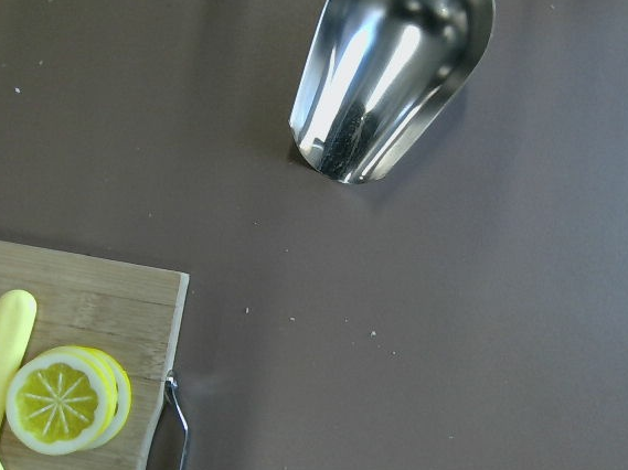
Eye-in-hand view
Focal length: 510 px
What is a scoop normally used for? It is used to pick up and move loose things such as ice, flour or grain.
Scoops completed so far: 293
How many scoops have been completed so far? 293 scoops
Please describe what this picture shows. A shiny metal scoop lies on a dark brown surface dotted with small specks, with a wooden board holding lemon slices and a yellow-handled item at the lower left.
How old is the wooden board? I can't tell its age from the photo.
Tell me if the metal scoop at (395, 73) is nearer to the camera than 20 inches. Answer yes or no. Yes
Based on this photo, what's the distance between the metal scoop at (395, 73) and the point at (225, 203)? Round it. 5 inches
